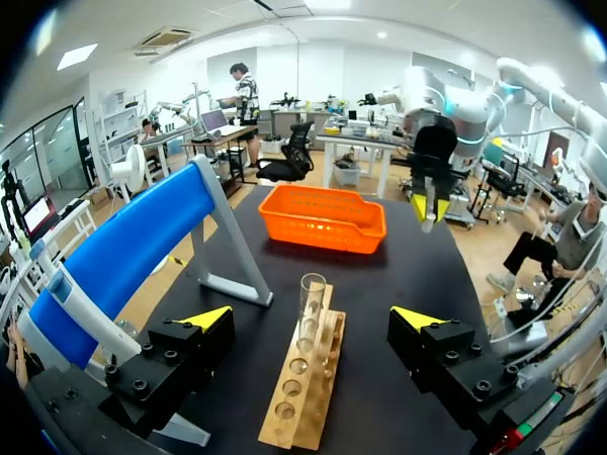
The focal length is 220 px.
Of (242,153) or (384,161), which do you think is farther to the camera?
(242,153)

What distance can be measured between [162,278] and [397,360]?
1.69m

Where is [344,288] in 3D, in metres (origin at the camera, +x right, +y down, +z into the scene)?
(0.082, 0.123, 0.413)

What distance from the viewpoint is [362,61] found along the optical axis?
142.13 inches

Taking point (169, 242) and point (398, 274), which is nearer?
point (169, 242)

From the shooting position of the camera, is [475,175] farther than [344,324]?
Yes

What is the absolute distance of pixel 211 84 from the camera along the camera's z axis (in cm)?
459.4

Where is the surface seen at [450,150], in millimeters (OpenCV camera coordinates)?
(228, -123, 262)

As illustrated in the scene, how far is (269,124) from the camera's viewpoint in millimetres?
4489

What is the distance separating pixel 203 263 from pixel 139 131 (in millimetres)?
4108

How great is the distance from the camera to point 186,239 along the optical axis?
177.7 centimetres

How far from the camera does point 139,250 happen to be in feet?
0.54

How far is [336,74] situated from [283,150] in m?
3.39

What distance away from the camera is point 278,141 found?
3.63m

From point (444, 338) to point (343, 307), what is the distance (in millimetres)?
337

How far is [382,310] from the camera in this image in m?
0.37

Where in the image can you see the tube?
(311, 300)

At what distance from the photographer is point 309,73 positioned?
407.9 cm
